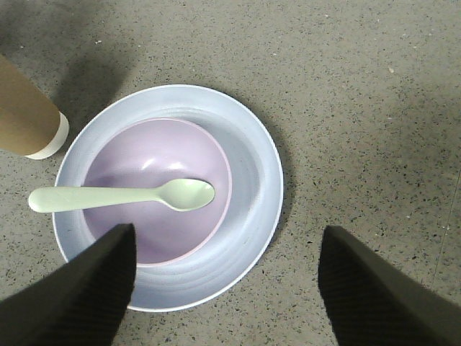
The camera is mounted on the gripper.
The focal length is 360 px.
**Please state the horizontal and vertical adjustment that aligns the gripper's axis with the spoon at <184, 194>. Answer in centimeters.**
4.1 cm left / 8.1 cm down

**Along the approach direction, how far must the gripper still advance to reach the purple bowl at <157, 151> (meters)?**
approximately 0.235 m

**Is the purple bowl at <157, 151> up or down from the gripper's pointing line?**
down

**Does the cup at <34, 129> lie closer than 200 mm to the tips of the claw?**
no

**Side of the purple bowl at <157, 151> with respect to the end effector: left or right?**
left

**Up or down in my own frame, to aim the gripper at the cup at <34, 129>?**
down

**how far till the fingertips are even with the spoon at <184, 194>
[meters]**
approximately 0.204 m

